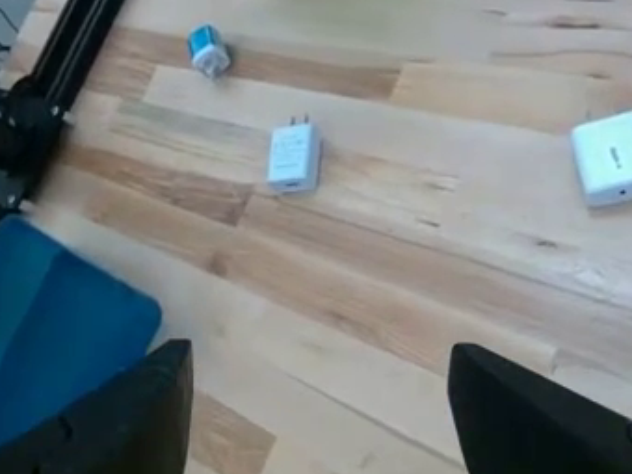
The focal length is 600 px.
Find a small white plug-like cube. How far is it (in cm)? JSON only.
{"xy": [610, 140], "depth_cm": 35.2}
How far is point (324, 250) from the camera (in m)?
0.46
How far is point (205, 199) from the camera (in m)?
0.54
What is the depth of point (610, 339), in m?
0.35
